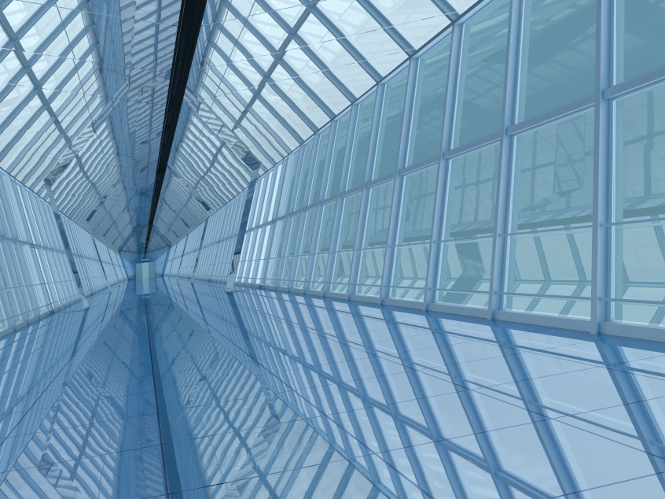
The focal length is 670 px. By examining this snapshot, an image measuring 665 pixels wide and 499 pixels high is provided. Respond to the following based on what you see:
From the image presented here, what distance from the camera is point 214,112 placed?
41.1ft

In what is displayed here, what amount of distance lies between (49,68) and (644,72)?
4565 cm

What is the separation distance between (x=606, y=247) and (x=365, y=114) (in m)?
28.8

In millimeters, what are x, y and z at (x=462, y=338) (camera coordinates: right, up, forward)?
(1302, -833, 7339)

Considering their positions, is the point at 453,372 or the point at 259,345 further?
the point at 259,345

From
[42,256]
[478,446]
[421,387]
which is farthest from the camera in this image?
[42,256]

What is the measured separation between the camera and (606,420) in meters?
3.91

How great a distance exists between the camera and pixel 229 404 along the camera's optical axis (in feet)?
17.6

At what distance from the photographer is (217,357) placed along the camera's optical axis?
7.97m

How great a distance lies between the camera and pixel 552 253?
39.0 m

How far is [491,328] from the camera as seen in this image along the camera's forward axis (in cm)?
785

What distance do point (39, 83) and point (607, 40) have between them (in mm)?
8219

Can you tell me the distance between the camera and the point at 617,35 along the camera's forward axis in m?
45.3

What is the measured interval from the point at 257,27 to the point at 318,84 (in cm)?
506

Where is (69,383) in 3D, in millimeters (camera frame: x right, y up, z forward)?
(-2619, -1266, 7280)

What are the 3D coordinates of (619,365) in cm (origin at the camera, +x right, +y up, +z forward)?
(201, -76, 522)

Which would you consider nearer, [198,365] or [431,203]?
[198,365]

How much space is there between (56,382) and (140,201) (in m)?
20.6

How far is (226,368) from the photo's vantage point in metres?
7.11

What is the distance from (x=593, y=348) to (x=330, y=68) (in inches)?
283

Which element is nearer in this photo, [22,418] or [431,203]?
[22,418]

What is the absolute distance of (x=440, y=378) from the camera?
215 inches

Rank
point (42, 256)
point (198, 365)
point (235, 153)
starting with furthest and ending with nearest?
point (42, 256) → point (235, 153) → point (198, 365)
